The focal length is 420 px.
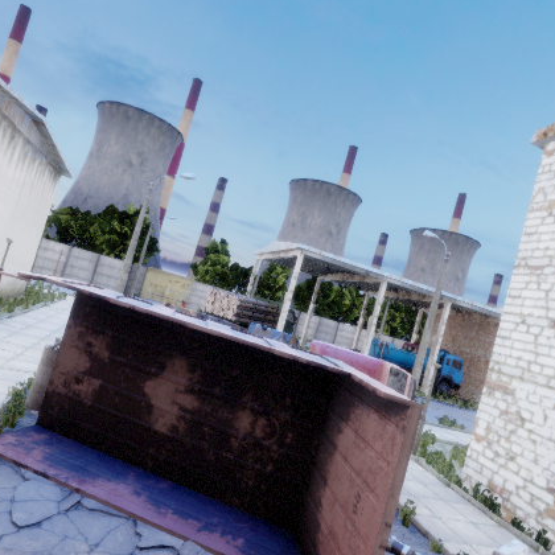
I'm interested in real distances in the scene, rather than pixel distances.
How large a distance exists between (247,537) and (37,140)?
69.4 ft

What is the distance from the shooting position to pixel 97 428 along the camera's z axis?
8.24m

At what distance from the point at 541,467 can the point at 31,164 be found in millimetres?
23839

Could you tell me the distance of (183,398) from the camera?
313 inches

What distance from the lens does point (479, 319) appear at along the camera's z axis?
1554 inches

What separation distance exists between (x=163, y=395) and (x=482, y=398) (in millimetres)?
9818

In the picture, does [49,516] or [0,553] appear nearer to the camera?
[0,553]

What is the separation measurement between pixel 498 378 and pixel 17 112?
20626mm

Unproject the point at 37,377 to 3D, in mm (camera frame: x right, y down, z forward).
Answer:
(-5429, 2276, 9569)

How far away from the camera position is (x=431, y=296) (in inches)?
1348

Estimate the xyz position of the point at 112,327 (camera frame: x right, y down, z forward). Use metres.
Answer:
(-3.29, 1.01, 8.45)

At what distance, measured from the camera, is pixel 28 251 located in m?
24.7

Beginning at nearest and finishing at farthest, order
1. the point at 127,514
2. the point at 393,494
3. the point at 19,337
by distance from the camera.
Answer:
the point at 393,494 < the point at 127,514 < the point at 19,337

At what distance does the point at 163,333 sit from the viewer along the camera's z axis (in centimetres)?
819

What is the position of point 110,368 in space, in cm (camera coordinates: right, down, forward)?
(-330, 180, 835)

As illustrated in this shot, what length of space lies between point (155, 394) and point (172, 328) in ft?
4.24

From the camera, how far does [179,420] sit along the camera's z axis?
7.91 m

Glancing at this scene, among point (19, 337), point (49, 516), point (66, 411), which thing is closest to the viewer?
point (49, 516)

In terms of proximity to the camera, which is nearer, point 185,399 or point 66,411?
point 185,399

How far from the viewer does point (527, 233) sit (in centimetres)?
1305

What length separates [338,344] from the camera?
5980 centimetres

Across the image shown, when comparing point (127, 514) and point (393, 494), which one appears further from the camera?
point (127, 514)

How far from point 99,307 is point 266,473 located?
15.0ft
